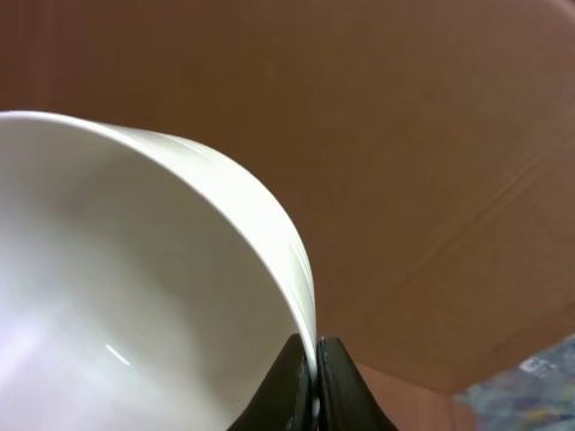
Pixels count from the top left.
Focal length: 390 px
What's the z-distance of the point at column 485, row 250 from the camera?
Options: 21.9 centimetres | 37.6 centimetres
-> 37.6 centimetres
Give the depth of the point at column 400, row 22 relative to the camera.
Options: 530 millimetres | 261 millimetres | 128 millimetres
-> 261 millimetres
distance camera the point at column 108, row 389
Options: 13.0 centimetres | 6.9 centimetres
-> 13.0 centimetres
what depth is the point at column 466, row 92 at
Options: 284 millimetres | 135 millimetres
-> 284 millimetres
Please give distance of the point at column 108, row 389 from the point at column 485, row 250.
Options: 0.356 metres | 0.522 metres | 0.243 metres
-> 0.356 metres
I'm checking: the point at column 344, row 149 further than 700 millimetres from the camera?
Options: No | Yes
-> No
